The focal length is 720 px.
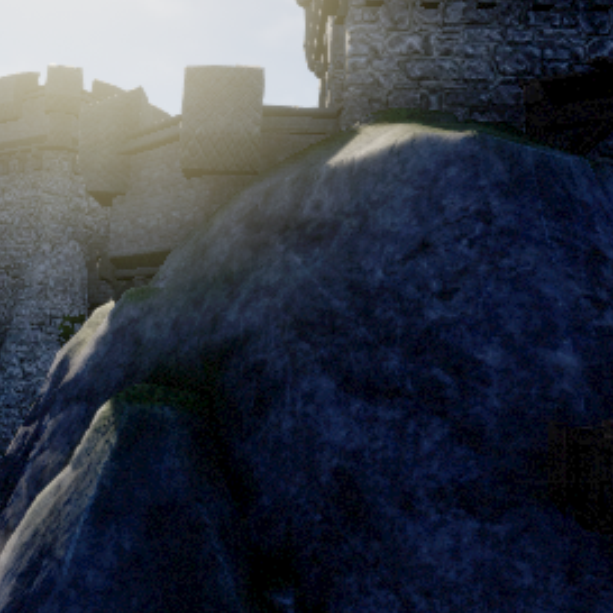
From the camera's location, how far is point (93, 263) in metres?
28.7

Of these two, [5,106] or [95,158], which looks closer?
[95,158]

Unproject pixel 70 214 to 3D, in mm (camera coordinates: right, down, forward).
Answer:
(-9602, -3775, 28024)

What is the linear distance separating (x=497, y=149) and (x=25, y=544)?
24.9ft

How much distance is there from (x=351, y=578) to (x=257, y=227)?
5.38m

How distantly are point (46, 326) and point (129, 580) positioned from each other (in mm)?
20873

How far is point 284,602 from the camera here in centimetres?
750

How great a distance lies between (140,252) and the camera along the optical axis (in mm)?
13694

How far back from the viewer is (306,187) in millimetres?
10871

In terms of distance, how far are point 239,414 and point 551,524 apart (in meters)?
3.61

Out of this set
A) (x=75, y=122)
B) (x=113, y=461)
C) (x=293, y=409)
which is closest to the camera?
(x=113, y=461)

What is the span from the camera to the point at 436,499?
25.6 feet

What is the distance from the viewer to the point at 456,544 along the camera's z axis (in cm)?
761

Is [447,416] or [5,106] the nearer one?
[447,416]

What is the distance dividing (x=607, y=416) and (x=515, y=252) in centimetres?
209

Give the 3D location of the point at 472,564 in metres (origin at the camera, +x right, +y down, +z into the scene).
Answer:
(1.60, 2.53, 7.53)

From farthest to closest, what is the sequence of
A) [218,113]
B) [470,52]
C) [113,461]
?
1. [470,52]
2. [218,113]
3. [113,461]

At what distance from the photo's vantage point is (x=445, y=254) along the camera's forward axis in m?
9.02

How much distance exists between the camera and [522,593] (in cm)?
742

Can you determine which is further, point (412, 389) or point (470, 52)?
point (470, 52)

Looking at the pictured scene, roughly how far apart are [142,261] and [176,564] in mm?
7475

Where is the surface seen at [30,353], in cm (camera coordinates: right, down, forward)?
(-1049, 175, 2623)

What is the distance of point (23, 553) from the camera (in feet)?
26.3
